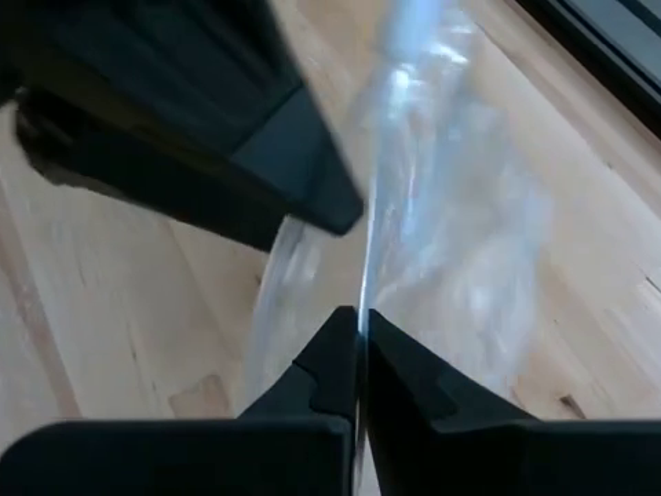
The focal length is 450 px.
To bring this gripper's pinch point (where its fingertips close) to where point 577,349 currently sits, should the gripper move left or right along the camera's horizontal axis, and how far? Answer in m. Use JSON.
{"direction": "right", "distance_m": 0.145}

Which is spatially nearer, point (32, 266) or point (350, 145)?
point (32, 266)

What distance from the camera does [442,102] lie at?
35.4 cm

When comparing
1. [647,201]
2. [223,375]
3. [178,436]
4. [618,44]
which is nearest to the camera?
[178,436]

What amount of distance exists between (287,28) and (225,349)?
272 millimetres

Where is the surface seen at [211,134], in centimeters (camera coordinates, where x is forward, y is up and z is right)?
(8.4, 2.2, -2.3)

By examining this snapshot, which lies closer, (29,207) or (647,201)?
(29,207)

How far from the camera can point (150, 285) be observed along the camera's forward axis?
27.2 centimetres

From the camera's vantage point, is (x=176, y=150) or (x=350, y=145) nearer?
(x=176, y=150)

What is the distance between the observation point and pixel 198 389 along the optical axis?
250 mm

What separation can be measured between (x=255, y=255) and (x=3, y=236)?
162mm

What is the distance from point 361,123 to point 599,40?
0.221 meters

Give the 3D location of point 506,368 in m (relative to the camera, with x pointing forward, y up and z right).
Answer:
(0.270, -0.072, 0.105)

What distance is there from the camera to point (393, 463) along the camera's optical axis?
0.075 metres

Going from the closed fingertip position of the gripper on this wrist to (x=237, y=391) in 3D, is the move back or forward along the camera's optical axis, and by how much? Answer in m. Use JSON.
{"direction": "forward", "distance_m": 0.142}

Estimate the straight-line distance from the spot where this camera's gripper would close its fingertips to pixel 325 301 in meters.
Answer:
0.168

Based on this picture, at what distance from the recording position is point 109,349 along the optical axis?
254 millimetres

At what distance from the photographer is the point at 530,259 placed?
30.2 centimetres

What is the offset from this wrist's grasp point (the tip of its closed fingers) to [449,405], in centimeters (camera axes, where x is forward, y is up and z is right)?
(-4.7, -0.2, 0.9)

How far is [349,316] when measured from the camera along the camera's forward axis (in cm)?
10.1

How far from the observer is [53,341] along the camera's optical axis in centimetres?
25.3

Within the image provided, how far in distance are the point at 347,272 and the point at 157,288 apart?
4.67 inches

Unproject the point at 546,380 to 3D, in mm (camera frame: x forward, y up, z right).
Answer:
(269, -79, 128)

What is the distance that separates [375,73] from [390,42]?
0.128 feet

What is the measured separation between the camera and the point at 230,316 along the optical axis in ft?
0.882

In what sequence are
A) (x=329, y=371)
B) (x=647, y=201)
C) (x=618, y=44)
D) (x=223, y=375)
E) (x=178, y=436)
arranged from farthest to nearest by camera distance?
(x=618, y=44)
(x=647, y=201)
(x=223, y=375)
(x=329, y=371)
(x=178, y=436)

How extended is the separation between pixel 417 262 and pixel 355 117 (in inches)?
4.82
